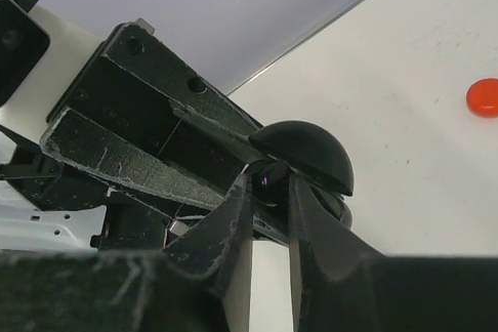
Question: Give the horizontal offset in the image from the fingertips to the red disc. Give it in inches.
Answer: right 10

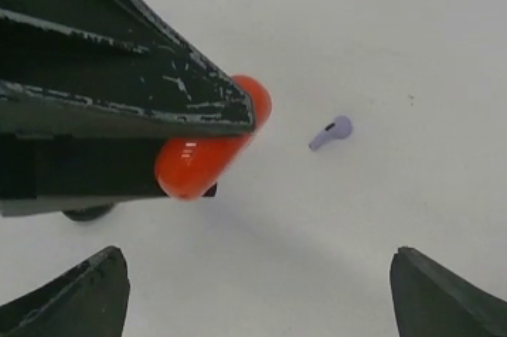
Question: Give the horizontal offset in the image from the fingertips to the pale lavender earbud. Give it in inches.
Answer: right 2

